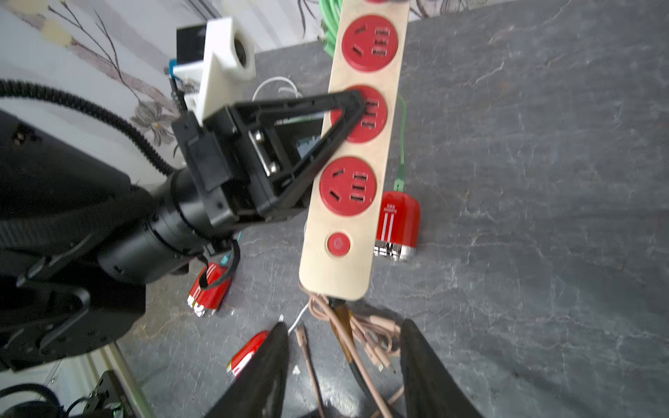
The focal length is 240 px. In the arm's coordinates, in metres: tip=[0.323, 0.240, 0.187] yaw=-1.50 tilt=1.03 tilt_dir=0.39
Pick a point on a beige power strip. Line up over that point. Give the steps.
Beige power strip: pixel (333, 275)
Going straight down, the gripper lands at: (423, 337)
Offset right in the picture ~ -0.021 m
Offset up in the picture ~ 0.031 m
Picture right, in the arm's axes = (cos(yaw), sin(yaw)) = (cos(-1.50), sin(-1.50)) = (0.071, -0.997)
Picture up, in the arm's axes = (-sin(yaw), cos(yaw)) = (0.997, 0.071)
Move = offset right * picture right + offset up * picture up = -0.021 * (0.071, -0.997) + 0.031 * (0.997, 0.071) = (0.029, 0.023) m
Goal = tip + move = (0.323, 0.240) + (0.029, 0.023) = (0.352, 0.263) m
Length of the move = sqrt(0.029**2 + 0.023**2) = 0.037 m
Lined up already (within 0.02 m)? 0.037 >= 0.02, so no
